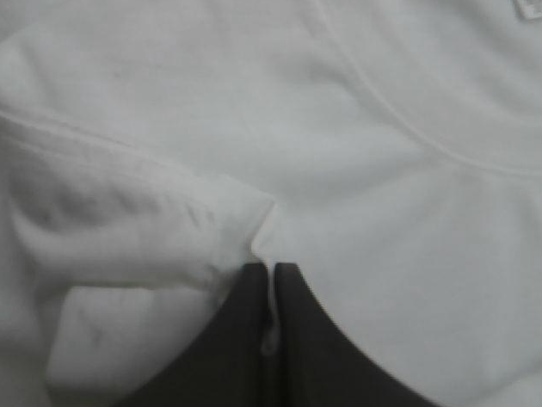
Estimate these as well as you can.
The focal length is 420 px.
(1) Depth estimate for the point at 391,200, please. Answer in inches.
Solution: 5.9 inches
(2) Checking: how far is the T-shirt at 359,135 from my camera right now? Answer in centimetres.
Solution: 14.4 centimetres
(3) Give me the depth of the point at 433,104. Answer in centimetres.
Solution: 15.0 centimetres
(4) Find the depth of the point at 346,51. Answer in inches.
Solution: 5.5 inches
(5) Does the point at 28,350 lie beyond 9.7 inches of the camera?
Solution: No
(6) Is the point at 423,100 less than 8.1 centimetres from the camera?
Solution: No
